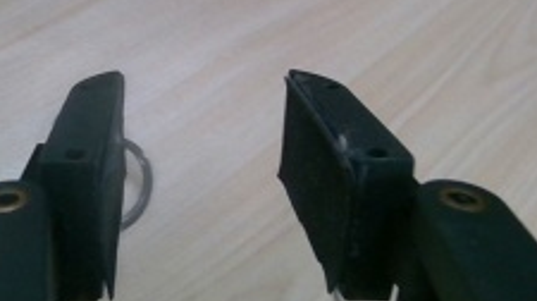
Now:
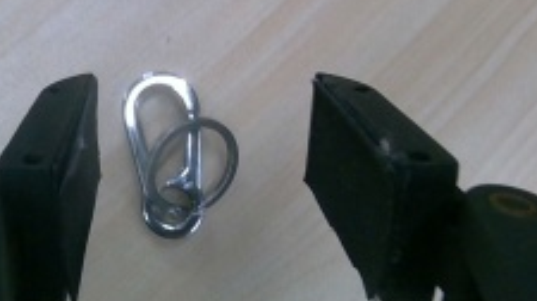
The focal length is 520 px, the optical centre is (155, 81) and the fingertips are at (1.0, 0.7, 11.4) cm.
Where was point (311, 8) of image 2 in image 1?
[228, 74]
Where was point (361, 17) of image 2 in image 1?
[270, 88]
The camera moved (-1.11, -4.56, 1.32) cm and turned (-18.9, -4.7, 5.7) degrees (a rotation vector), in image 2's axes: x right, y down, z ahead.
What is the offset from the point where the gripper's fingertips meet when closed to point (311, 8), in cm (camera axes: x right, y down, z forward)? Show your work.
In image 1: (228, 74)
Lens distortion: small
Without the rotation = (228, 74) rotated by (18.9, 4.7, -5.7) degrees = (268, -117)
Shift in y = -117 - 8 = -125 px
Pixels from centre = -117 - 81 = -198 px
Depth = (focal length * move down - pixels from centre * move ahead) / shift = (520 * (-4.56) - (-198) * 1.32) / (-125) = (-2371.2 - (-261.36)) / (-125) = -2109.84 / (-125) = 16.9 cm
Right of the camera = (x - centre x) * depth / focal length = (311 - 155) * 16.9 / 520 = 5.1 cm
Down from the camera = (y - centre y) * depth / focal length = (8 - 81) * 16.9 / 520 = -2.4 cm
From the fingertips = (right, down, depth) - fingertips = (5.1, -2.4, 16.9) - (1.0, 0.7, 11.4) = (4.1, -3.1, 5.5) cm
Between the fingers? no
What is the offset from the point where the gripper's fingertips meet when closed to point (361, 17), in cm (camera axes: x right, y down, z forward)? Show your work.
In image 1: (270, 88)
Lens distortion: small
Without the rotation = (270, 88) rotated by (18.9, 4.7, -5.7) degrees = (315, -106)
Shift in y = -106 - 17 = -123 px
Pixels from centre = -106 - 81 = -187 px
Depth = (focal length * move down - pixels from centre * move ahead) / shift = (520 * (-4.56) - (-187) * 1.32) / (-123) = (-2371.2 - (-246.84)) / (-123) = -2124.36 / (-123) = 17.3 cm
Right of the camera = (x - centre x) * depth / focal length = (361 - 155) * 17.3 / 520 = 6.9 cm
Down from the camera = (y - centre y) * depth / focal length = (17 - 81) * 17.3 / 520 = -2.1 cm
From the fingertips = (right, down, depth) - fingertips = (6.9, -2.1, 17.3) - (1.0, 0.7, 11.4) = (5.9, -2.8, 5.9) cm
Between the fingers? no
